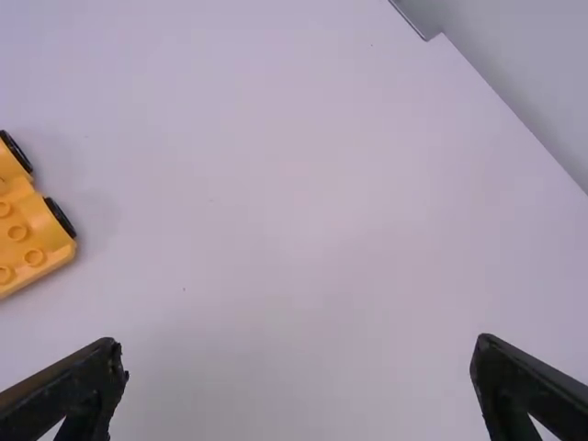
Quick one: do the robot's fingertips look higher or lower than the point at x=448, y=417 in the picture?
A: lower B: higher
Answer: B
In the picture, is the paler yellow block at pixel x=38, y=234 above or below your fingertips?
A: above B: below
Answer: A
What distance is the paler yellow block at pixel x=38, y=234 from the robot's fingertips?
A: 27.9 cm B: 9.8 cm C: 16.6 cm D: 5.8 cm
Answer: C
